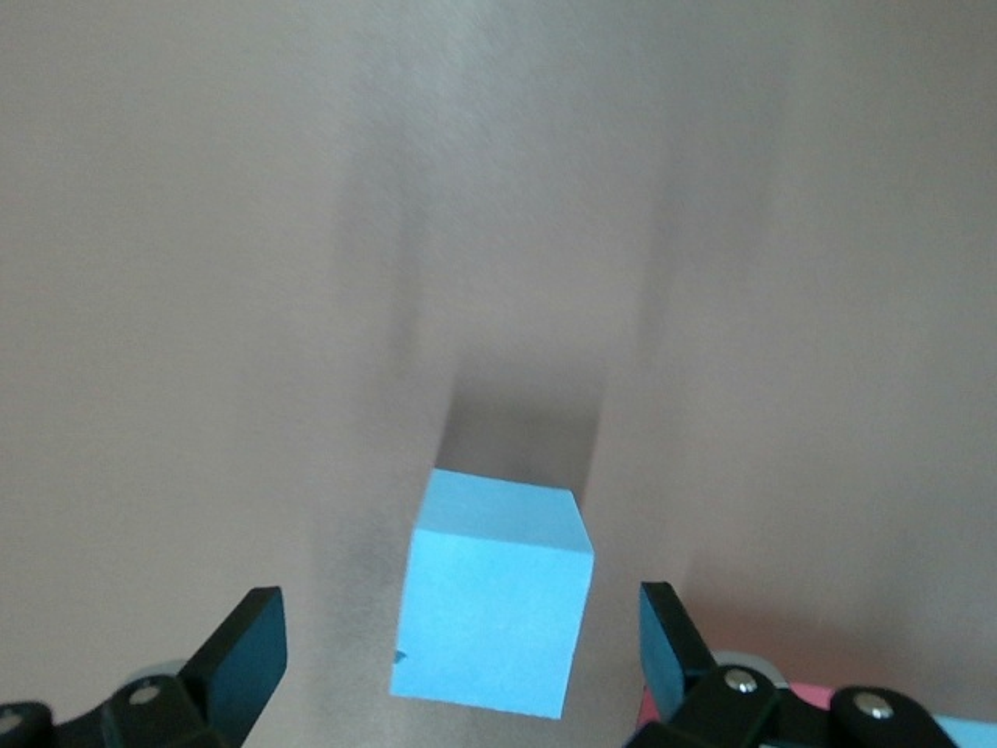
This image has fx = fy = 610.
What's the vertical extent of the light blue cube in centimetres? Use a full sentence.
In this pose, the height of the light blue cube is 5.6 cm.
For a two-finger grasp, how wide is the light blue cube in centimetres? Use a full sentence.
The breadth of the light blue cube is about 5.9 cm.
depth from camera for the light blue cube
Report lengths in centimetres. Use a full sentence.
The scene depth at the light blue cube is 19.7 cm.
